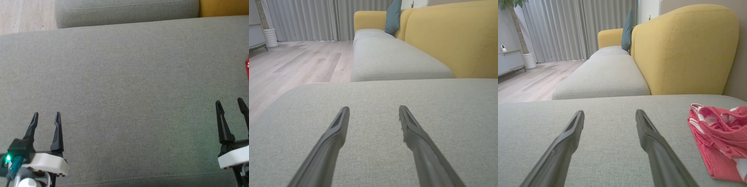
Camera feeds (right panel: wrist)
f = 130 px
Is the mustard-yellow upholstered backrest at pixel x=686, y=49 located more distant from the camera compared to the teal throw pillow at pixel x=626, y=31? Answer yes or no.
No.
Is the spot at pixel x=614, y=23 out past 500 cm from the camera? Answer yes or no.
No.
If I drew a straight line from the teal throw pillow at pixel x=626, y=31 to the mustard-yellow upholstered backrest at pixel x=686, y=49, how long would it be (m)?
1.416 m.
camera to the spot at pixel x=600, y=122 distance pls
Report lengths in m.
0.335 m.
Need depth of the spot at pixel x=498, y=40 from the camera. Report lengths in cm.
233.4 cm.
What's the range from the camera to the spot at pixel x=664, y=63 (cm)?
59.1 cm.
